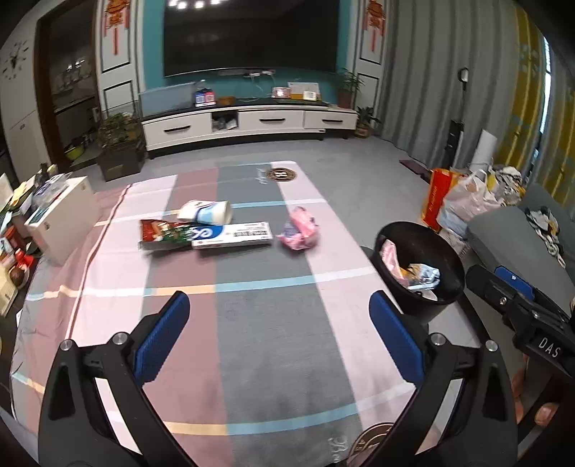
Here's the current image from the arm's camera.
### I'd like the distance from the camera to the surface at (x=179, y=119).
1.55 metres.

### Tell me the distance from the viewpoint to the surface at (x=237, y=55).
1.51 metres.

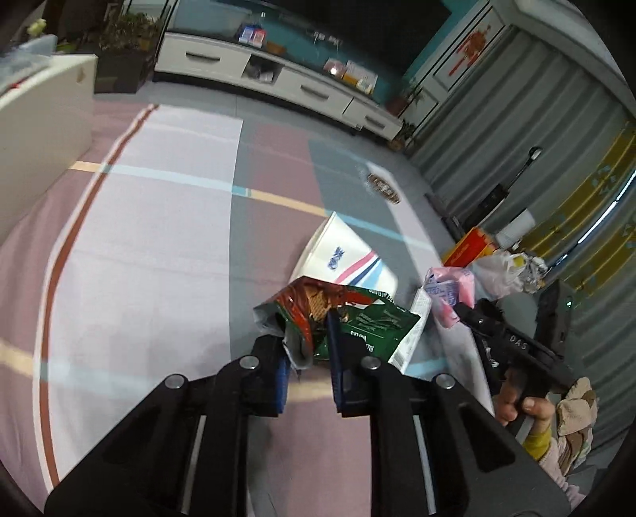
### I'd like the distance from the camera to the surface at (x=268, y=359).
0.08 metres.

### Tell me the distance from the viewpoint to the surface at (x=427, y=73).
1.67 metres.

